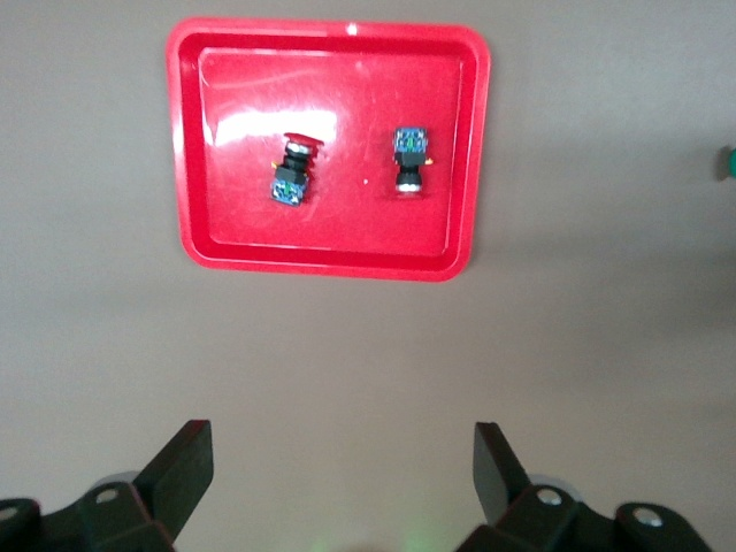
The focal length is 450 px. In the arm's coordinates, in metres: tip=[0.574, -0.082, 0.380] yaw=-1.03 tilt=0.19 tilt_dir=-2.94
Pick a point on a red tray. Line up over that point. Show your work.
Red tray: at (251, 81)
Spot straight below the gripper: (382, 249)
Offset right in the picture: about -0.141 m
Offset up in the picture: about 0.191 m
Picture right, in the arm's axes = (cos(yaw), sin(yaw)) = (cos(-1.03), sin(-1.03)) = (0.515, -0.857)
Picture up, in the arm's axes = (-sin(yaw), cos(yaw)) = (0.857, 0.515)
Move = offset right * picture right + offset up * picture up = -0.141 * (0.515, -0.857) + 0.191 * (0.857, 0.515) = (0.091, 0.219) m
New position = tip + move = (0.574, -0.082) + (0.091, 0.219) = (0.665, 0.137) m
Length of the move = sqrt(0.091^2 + 0.219^2) = 0.237 m
Lined up before the move (within 0.02 m)? 0.237 >= 0.02, so no
